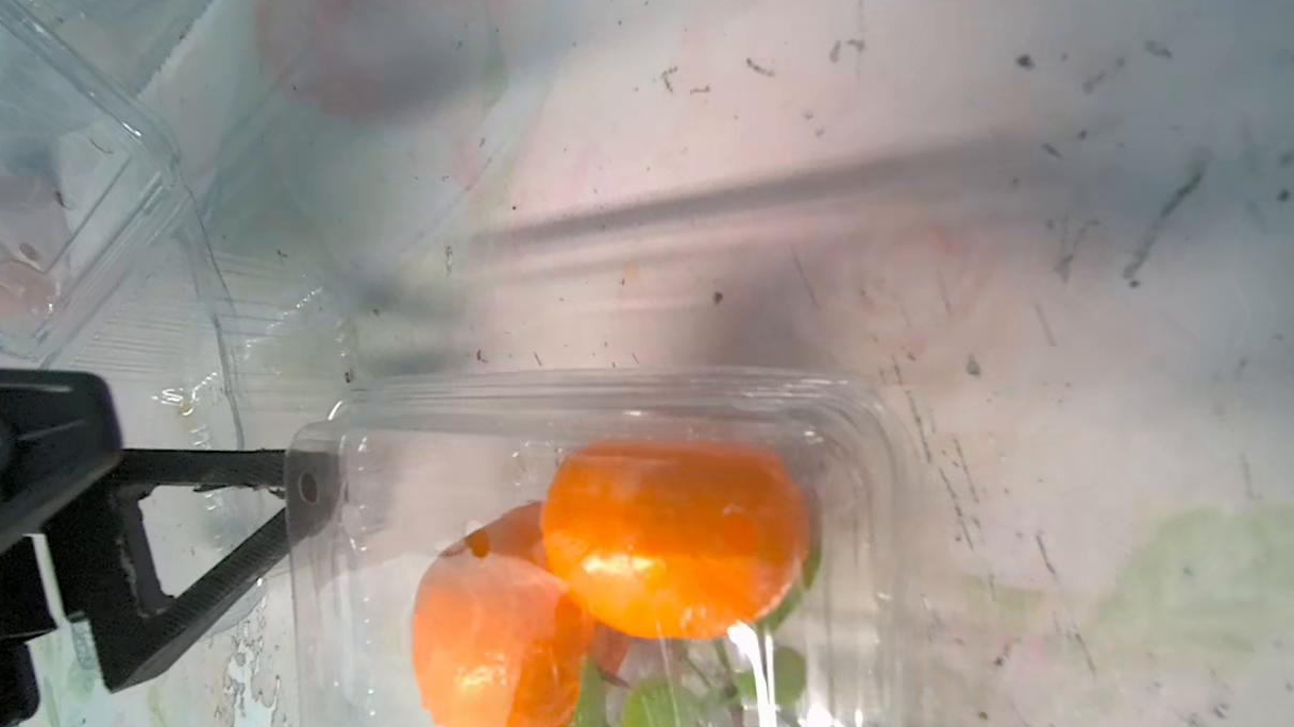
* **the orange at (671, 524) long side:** 64 mm
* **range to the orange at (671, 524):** 162 mm
